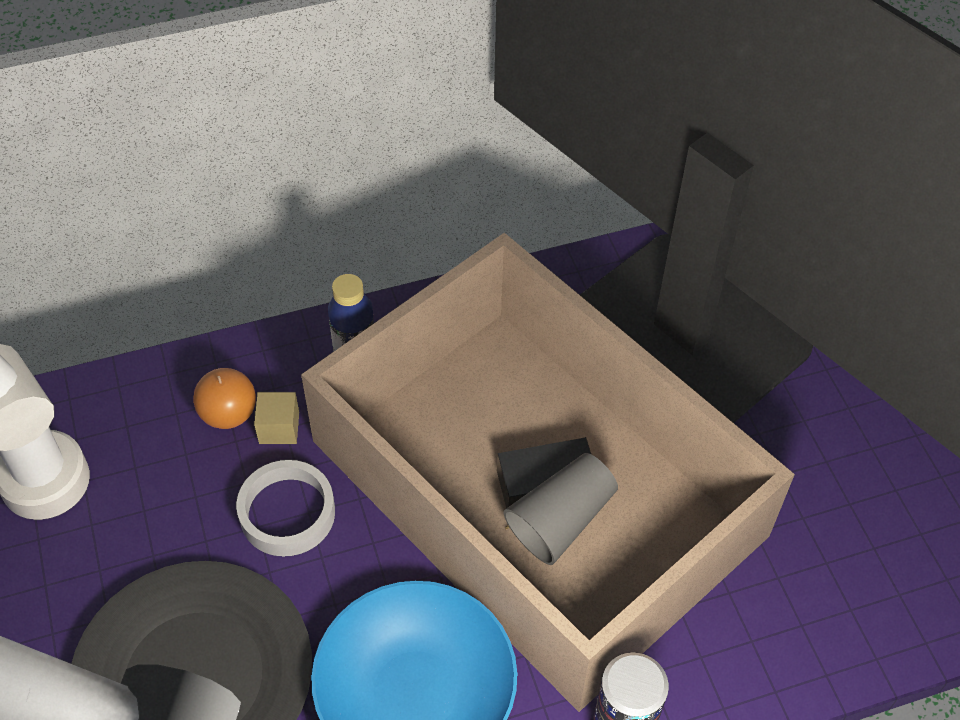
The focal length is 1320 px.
depth reading for the cup near (561, 507): 1.20 metres.
camera depth of the monitor near (764, 184): 1.18 metres.
the spot at (582, 381) camera range: 1.37 metres.
closest between the spot at (189, 694) and the spot at (623, 553): The spot at (189, 694).
distance the monitor near (764, 184) to the spot at (189, 694): 0.75 metres.
